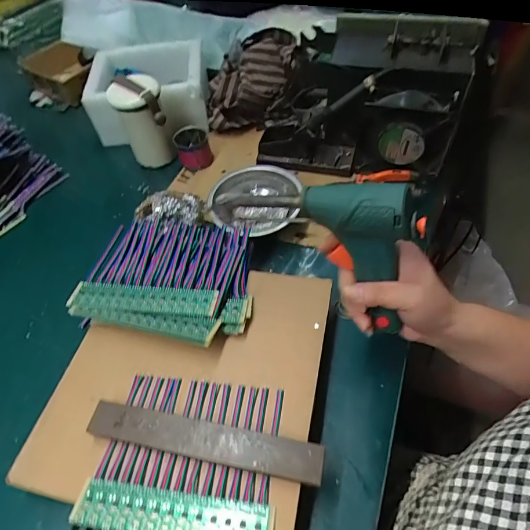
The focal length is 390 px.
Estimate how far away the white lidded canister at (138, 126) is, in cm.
59.3
